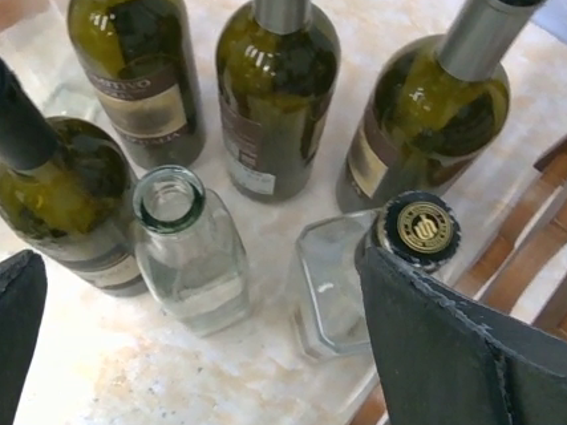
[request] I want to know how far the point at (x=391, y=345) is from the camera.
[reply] 0.130 metres
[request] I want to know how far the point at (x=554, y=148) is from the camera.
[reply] 0.489 metres
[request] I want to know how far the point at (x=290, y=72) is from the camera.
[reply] 0.313 metres
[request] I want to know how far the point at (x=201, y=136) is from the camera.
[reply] 0.475 metres
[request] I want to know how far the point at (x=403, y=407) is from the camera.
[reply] 0.124 metres
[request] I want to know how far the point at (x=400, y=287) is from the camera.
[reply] 0.125 metres
